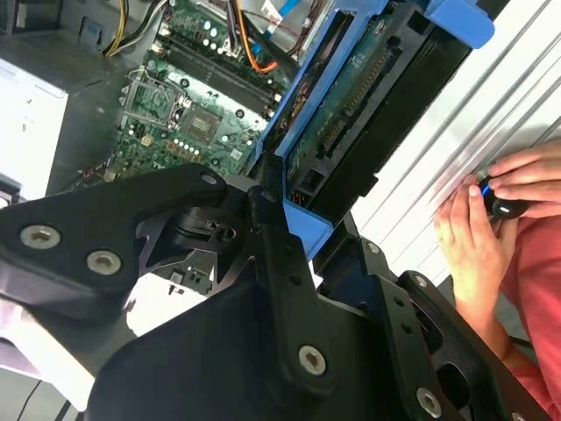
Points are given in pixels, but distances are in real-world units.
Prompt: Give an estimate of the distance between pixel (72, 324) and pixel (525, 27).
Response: 50 cm

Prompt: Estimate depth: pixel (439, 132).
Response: 45 cm

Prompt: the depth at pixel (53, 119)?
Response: 30 cm

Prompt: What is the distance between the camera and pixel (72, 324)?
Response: 6 cm

